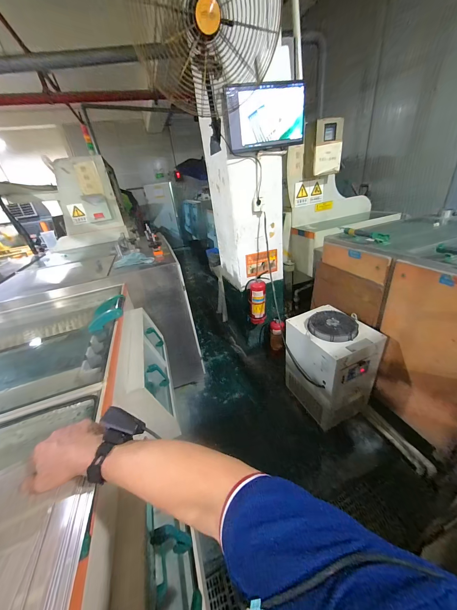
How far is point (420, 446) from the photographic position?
1447mm

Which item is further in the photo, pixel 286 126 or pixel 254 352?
pixel 254 352

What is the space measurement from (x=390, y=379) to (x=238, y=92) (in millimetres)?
1992

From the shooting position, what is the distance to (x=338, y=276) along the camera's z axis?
5.487 feet

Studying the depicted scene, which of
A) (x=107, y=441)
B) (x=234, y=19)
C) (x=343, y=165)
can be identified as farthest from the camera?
(x=343, y=165)

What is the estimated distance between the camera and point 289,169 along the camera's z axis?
1940 mm

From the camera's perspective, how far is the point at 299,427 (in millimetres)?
1637

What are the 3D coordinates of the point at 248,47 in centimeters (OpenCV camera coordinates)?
(10.4, -131.7, 113.5)

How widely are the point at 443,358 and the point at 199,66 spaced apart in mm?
1890

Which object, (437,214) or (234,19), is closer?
(234,19)

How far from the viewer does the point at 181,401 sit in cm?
193.2

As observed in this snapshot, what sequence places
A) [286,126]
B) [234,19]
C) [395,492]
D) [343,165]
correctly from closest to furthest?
[234,19]
[395,492]
[286,126]
[343,165]

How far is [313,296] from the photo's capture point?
1.996 m

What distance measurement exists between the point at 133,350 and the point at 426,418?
1.754m

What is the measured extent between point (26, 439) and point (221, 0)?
5.895 ft

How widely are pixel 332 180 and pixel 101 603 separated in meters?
2.638

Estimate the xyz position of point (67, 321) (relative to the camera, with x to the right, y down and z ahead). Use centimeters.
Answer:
(-96.9, 10.2, 133.5)

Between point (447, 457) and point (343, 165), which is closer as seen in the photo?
point (447, 457)

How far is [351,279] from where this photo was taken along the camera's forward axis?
1566 mm

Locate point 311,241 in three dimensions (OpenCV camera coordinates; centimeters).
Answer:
(73.4, -55.7, 195.7)

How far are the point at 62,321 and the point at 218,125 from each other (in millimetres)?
1594

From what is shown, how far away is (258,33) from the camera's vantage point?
111.3cm

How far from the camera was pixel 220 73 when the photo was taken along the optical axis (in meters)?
1.171
